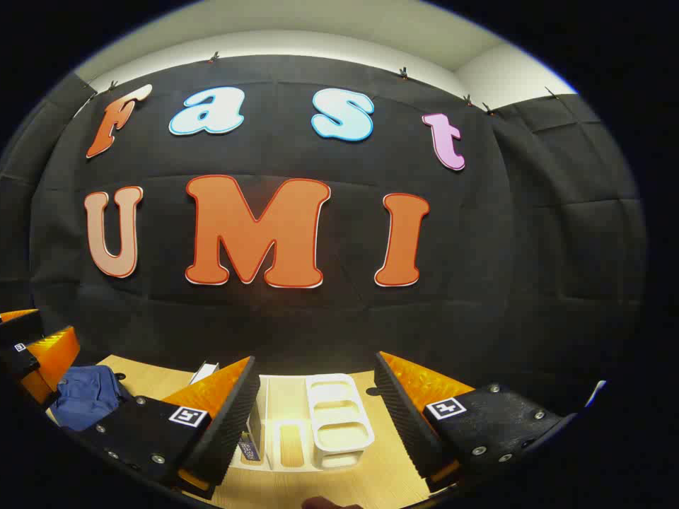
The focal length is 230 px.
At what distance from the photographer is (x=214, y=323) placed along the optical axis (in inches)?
21.52

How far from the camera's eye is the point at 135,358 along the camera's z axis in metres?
0.484

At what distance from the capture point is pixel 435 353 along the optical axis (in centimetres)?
73.2

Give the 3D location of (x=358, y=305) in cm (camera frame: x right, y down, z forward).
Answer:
(5.7, 16.0, 62.7)

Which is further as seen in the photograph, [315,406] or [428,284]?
[428,284]

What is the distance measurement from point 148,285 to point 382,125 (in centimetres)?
86.7

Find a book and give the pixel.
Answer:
(248, 447)

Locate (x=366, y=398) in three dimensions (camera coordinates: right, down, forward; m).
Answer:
(0.096, 0.477, 0.546)

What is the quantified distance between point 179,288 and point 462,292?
0.888 metres

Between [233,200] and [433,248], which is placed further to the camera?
[433,248]

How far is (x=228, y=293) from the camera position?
540mm

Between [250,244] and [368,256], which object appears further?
[368,256]

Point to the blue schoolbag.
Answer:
(88, 399)

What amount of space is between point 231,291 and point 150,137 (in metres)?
0.593

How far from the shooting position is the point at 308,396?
0.363m

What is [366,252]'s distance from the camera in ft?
1.967

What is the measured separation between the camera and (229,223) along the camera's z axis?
0.501 meters

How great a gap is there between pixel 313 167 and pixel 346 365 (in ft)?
2.233

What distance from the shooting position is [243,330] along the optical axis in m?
0.570
